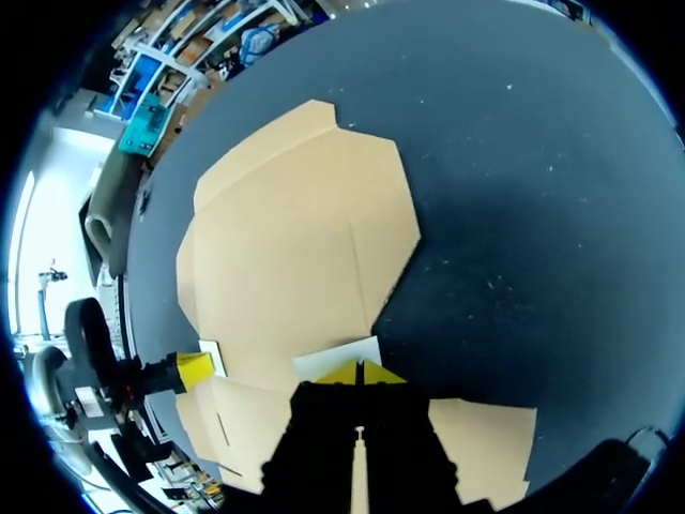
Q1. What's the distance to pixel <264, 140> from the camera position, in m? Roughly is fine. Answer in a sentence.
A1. It's about 0.16 meters away.

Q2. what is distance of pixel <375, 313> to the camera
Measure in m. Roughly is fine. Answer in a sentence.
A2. It's about 0.12 meters away.

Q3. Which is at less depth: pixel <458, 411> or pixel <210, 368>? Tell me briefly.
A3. Should be pixel <458, 411>.

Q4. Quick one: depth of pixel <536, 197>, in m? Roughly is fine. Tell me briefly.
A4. Estimated at 0.09 meters.

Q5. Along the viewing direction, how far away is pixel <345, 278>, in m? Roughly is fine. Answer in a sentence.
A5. Pixel <345, 278> sits about 0.12 meters away.

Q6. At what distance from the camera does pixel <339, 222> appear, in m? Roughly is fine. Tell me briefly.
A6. Close to 0.13 meters.

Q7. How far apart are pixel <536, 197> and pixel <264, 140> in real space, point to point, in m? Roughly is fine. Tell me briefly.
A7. About 0.21 meters.

